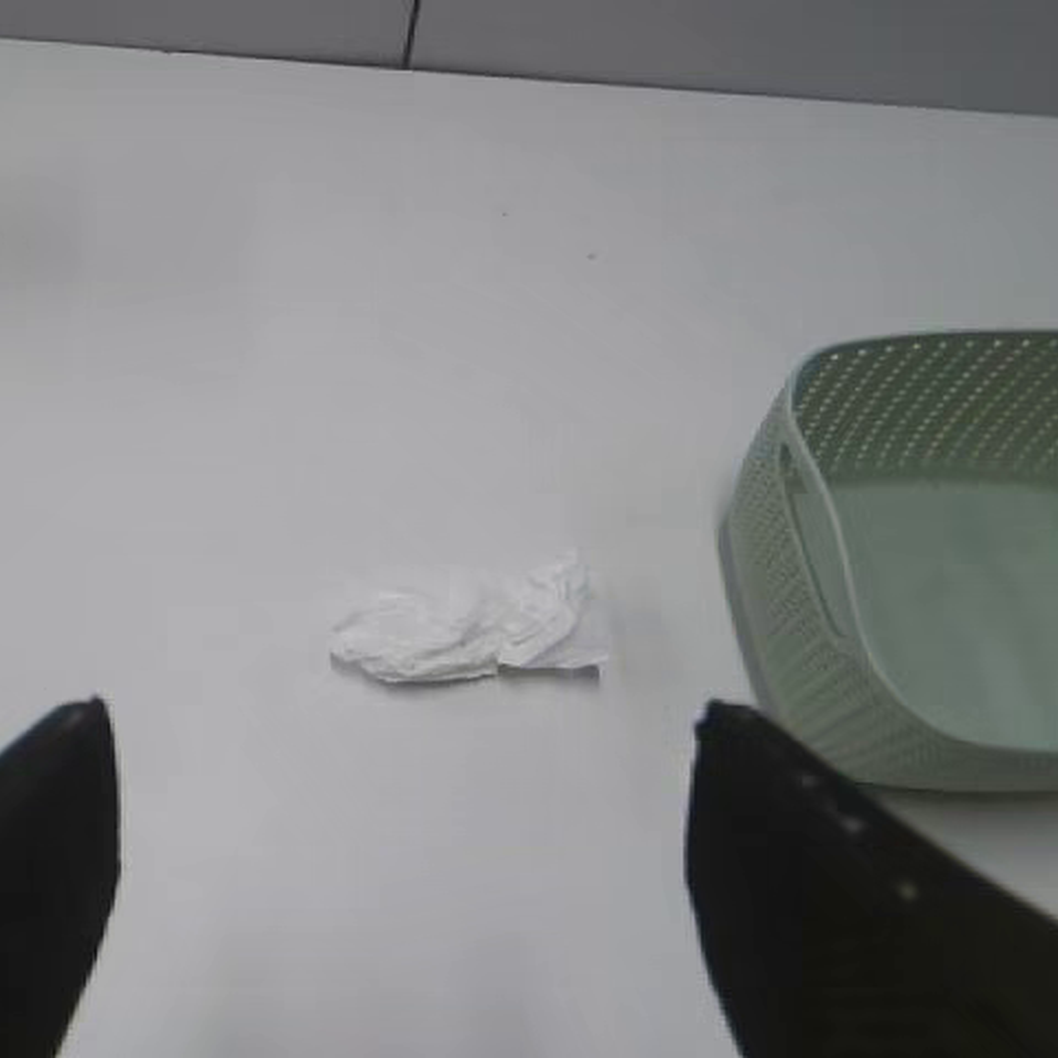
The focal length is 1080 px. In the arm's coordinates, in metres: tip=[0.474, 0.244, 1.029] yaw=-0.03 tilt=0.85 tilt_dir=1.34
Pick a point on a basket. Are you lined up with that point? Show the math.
Basket: at (904, 519)
Where the gripper would land, going straight down: (207, 962)
Gap right in the picture ≈ 0.281 m
Gap up in the picture ≈ 0.182 m
Picture right, in the arm's axes = (cos(yaw), sin(yaw)) = (cos(-0.03), sin(-0.03)) = (1.000, -0.030)
Picture up, in the arm's axes = (-sin(yaw), cos(yaw)) = (0.030, 1.000)
Move = gap right · picture right + gap up · picture up = 0.281 · (1.000, -0.030) + 0.182 · (0.030, 1.000) = (0.286, 0.174) m
Target = tip + move = (0.474, 0.244) + (0.286, 0.174) = (0.760, 0.418) m
Distance to move = √(0.286² + 0.174²) = 0.335 m
Lined up (within 0.02 m)? 0.335 ≥ 0.02, so no
